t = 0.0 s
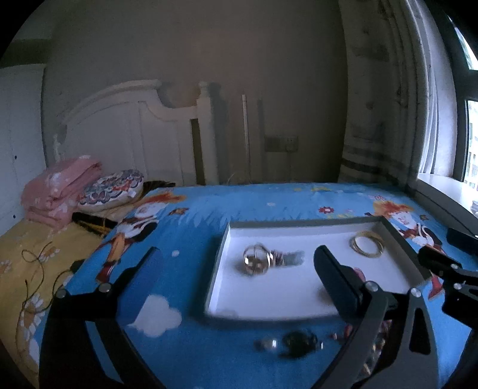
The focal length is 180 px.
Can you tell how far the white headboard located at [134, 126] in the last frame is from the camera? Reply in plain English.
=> About 35.9 inches from the camera.
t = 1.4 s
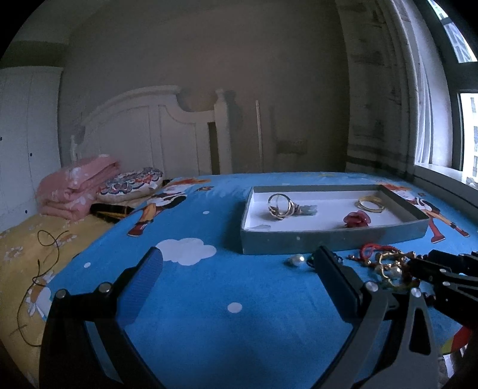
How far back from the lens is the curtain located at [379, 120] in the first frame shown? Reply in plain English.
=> Roughly 21.0 inches.
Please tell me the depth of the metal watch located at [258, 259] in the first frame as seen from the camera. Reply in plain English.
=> 9.1 inches or so.
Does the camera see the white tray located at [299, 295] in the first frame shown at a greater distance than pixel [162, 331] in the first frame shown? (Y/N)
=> Y
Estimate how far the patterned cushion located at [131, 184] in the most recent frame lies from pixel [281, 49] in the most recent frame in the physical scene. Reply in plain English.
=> I'd say 43.6 inches.
